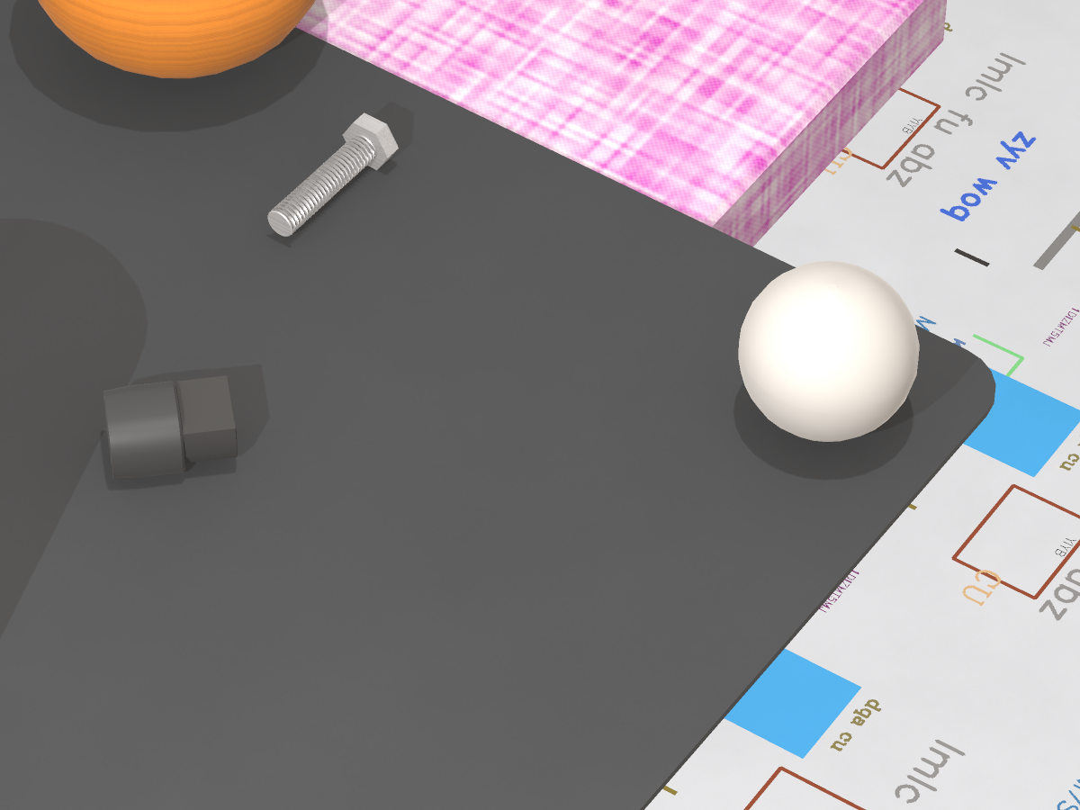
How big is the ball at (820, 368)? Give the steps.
Real span ≈ 4.2 cm
Opposite edges: (792, 433), (865, 269)
Span in pixels = sqrt((865 - 792)^2 + (433 - 269)^2) = 180 px
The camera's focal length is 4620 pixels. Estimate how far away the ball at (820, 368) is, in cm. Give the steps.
Distance from the camera = focal length * real span / span in pixels = 4620 * 4.2 / 180 = 107.8 cm
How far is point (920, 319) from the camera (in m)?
2.102
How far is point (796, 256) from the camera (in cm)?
213.0
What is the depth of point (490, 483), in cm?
109.5
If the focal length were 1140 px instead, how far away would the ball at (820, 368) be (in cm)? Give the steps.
Distance from the camera = focal length * real span / span in pixels = 1140 * 4.2 / 180 = 26.6 cm
